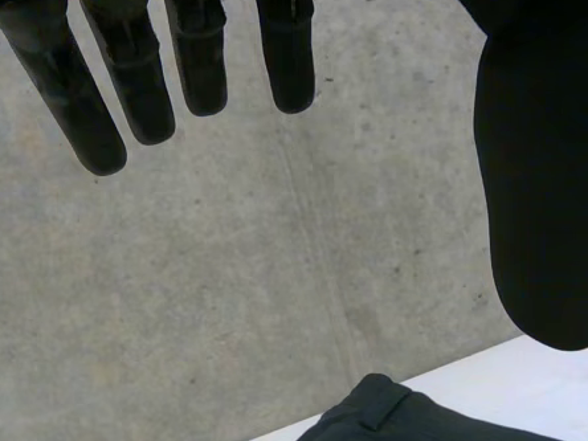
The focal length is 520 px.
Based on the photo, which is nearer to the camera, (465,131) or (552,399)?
(552,399)

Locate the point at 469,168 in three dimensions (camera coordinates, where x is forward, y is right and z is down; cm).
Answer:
(74.9, 25.0, -7.3)

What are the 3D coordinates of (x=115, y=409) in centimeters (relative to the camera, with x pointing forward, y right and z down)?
(62.8, -22.2, 23.6)

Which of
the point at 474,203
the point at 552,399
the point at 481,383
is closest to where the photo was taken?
the point at 552,399

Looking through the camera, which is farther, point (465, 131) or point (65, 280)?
point (465, 131)

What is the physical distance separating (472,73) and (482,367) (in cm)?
41.2

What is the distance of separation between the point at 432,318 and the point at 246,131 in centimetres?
36.4

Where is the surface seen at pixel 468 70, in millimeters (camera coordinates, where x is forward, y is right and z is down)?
(755, 247, -212)

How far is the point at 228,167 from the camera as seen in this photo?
2.202ft

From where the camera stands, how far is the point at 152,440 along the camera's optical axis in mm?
637

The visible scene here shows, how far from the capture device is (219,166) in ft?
2.192

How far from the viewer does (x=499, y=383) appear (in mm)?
615

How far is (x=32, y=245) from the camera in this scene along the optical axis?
0.615 m

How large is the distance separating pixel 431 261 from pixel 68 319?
0.484 m

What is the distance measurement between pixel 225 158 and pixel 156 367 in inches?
10.98

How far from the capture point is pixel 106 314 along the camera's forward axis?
63.0 cm

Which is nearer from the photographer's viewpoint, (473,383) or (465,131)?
(473,383)

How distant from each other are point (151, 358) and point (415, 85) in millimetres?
508

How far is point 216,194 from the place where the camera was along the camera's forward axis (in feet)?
2.187

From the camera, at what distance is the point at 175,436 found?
2.110ft

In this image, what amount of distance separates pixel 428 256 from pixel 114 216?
42.3 centimetres

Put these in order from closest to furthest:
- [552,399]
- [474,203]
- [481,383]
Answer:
[552,399] → [481,383] → [474,203]

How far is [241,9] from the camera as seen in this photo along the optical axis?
2.239 ft
